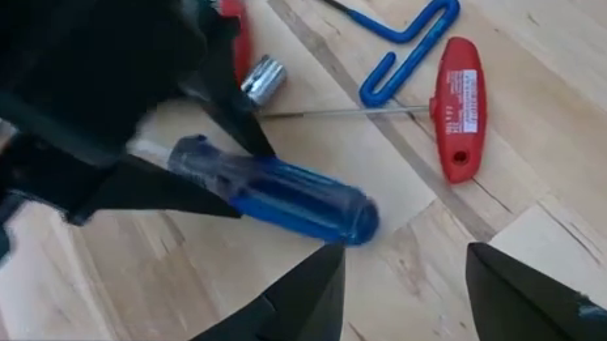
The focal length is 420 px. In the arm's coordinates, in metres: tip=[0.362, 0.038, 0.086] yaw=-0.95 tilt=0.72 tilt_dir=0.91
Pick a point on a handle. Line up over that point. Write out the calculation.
Handle: at (376, 97)
Where the gripper would land: (439, 286)
Offset right in the picture ≈ -0.028 m
Offset up in the picture ≈ 0.098 m
Picture right, in the arm's axes = (cos(yaw), sin(yaw)) = (cos(-0.95), sin(-0.95)) = (0.582, -0.813)
Picture up, in the arm's axes = (-sin(yaw), cos(yaw)) = (0.813, 0.582)
Move = offset right × picture right + offset up × picture up = -0.028 × (0.582, -0.813) + 0.098 × (0.813, 0.582) = (0.063, 0.080) m
Goal = tip + move = (0.362, 0.038) + (0.063, 0.080) = (0.425, 0.118) m
Length of the move = √(0.063² + 0.080²) = 0.102 m
Lined up before moving (within 0.02 m)? 0.102 ≥ 0.02, so no
